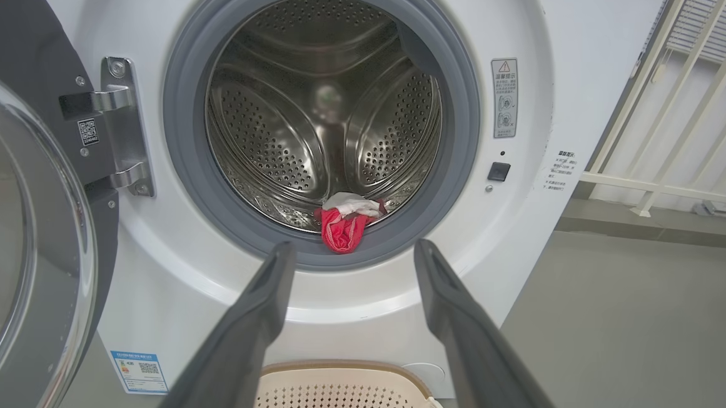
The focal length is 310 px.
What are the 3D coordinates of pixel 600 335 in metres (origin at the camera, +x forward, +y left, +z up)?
(0.838, -0.678, -0.374)

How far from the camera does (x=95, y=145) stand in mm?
266

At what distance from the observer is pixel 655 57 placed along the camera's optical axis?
128.8 cm

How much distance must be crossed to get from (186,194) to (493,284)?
426mm

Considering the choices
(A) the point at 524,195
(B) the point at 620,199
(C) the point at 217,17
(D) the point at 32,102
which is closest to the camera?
(D) the point at 32,102

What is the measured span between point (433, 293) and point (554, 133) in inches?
13.44

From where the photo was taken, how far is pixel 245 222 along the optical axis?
0.394 meters

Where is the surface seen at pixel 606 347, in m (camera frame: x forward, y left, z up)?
(0.796, -0.664, -0.389)

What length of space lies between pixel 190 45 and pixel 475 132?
305 mm

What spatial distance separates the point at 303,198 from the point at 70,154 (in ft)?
0.900

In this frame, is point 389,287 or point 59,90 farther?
point 389,287

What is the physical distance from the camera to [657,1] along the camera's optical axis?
0.294 m

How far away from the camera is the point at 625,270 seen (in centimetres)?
118.9

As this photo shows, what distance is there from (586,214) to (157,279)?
172.8 cm

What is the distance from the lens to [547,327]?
832mm

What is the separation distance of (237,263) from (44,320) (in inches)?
8.21

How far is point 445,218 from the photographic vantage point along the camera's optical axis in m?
0.404

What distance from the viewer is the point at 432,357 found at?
1.637 feet

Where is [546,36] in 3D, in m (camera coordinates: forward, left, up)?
(0.302, -0.177, 0.161)

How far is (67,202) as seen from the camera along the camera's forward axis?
171mm

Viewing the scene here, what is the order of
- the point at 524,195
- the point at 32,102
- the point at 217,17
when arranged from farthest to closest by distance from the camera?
the point at 524,195
the point at 217,17
the point at 32,102

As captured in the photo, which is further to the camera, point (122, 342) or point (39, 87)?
point (122, 342)

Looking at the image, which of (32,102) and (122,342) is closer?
(32,102)
